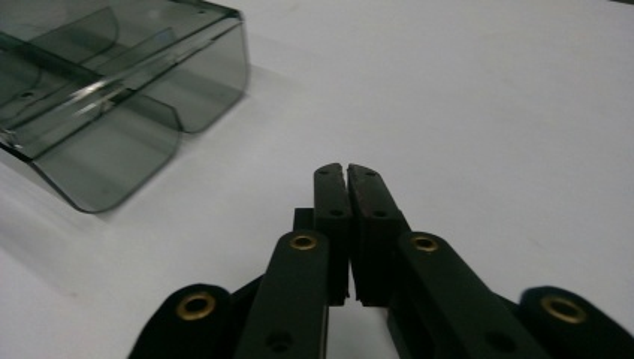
Operator: What's the range from the camera to pixel (260, 199)? (Unit: mm) Answer in JSON.
Robot: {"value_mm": 154}
Operator: Tell me the distance from the viewpoint to pixel (612, 255). (Unit: mm) Answer in JSON.
Robot: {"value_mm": 140}
Operator: Measured from the camera, is pixel (298, 169) farther than pixel (429, 91)? Answer in JSON.
Robot: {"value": false}
Operator: Work out how far pixel (160, 296) is from the camera's viewpoint. (Unit: mm) Answer in JSON.
Robot: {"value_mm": 124}
Operator: Pixel (160, 296) and pixel (302, 27): distance? (Unit: mm) Answer in JSON.
Robot: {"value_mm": 225}
Operator: Estimate the camera's range to pixel (555, 33). (Unit: mm) Answer in JSON.
Robot: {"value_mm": 271}
Operator: I'd like the distance from the camera to pixel (302, 27). (Unit: mm) Answer in JSON.
Robot: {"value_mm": 264}
